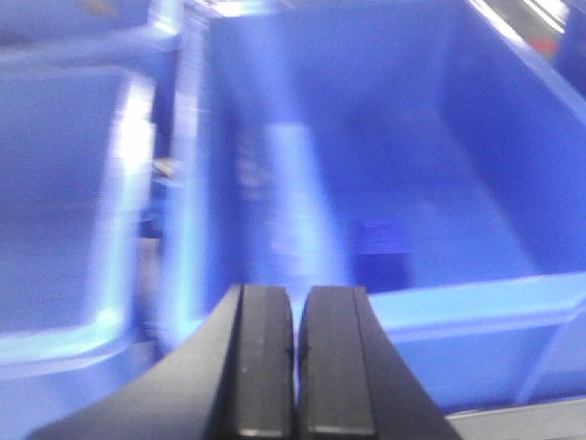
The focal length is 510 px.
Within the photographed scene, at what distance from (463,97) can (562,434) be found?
0.402 metres

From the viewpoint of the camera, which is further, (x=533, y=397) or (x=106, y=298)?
(x=533, y=397)

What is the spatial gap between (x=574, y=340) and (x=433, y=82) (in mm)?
443

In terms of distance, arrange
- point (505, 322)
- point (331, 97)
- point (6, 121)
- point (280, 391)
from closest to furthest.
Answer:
point (280, 391) < point (505, 322) < point (6, 121) < point (331, 97)

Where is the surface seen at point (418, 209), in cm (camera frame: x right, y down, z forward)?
(14.7, -1.3, 60.1)

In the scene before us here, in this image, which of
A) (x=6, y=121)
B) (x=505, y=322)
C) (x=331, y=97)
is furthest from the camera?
(x=331, y=97)

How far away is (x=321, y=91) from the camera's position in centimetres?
70.2

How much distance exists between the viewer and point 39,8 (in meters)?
0.752

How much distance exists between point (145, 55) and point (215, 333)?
503 millimetres

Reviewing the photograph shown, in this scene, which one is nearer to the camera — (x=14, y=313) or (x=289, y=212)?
(x=14, y=313)

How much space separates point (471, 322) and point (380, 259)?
0.166m

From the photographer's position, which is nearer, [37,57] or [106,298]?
[106,298]

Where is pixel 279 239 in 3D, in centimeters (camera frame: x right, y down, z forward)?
(-1.5, 2.2, 57.5)

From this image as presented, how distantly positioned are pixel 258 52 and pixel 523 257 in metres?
0.396

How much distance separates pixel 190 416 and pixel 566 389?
433 mm

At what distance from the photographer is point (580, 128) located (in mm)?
440

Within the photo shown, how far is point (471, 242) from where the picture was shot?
55.8cm

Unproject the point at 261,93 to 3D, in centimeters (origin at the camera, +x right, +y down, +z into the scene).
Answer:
(-4.2, -17.2, 69.1)

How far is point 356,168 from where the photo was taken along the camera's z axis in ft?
2.174

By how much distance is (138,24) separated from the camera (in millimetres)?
783

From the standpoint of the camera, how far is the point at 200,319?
11.88 inches

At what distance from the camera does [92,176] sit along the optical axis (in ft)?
1.973

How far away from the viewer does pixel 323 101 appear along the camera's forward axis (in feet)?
2.331
